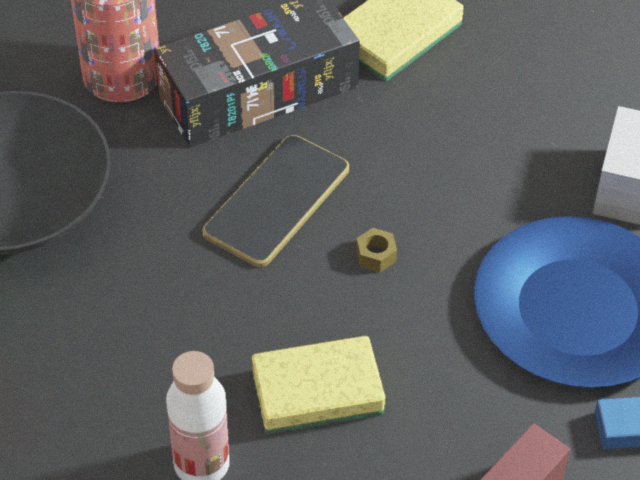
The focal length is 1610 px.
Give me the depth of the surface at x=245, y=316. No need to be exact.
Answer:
Roughly 1.4 meters.
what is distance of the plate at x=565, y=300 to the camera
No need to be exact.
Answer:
Somewhere near 1.4 meters.
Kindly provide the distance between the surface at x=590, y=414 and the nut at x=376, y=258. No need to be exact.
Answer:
Around 0.2 meters, point to point.
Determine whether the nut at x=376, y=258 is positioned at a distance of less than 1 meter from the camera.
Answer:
Nope
